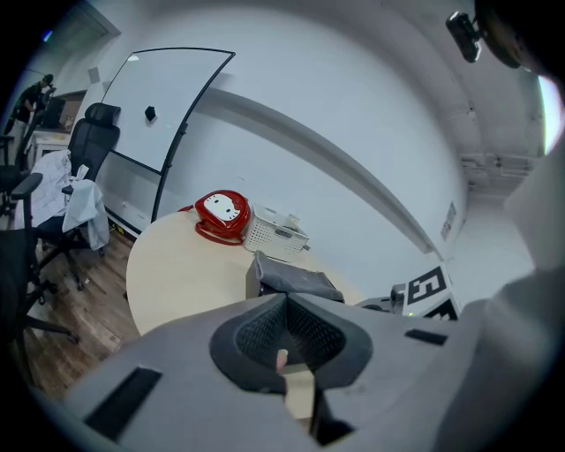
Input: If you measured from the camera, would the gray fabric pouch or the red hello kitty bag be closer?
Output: The gray fabric pouch.
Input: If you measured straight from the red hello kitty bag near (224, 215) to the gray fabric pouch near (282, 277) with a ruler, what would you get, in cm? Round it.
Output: 32cm.
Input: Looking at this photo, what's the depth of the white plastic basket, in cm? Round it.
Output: 49cm.
